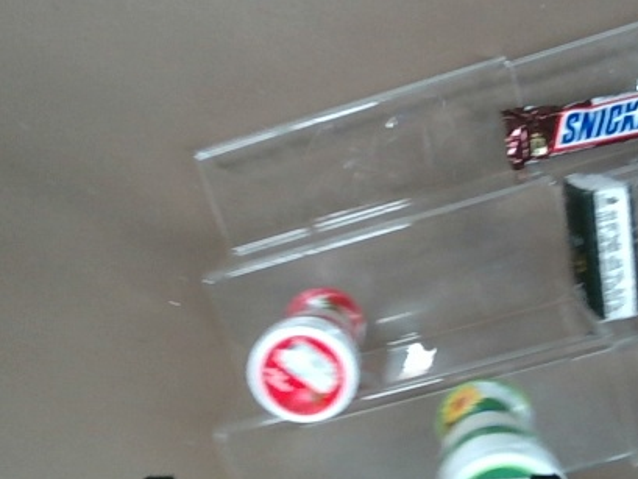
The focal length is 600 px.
Distance from camera to the spot at pixel (234, 284) minus distance to the spot at (487, 473): what is it? I need it in m. Digits only.
0.160
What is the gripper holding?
Nothing visible
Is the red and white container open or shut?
Shut
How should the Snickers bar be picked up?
Grip it gently across its narrow width so it isn't crushed.
Any idea how far the spot at pixel (166, 467) is from the spot at (487, 473)? I need it in m. Digits only.
0.366
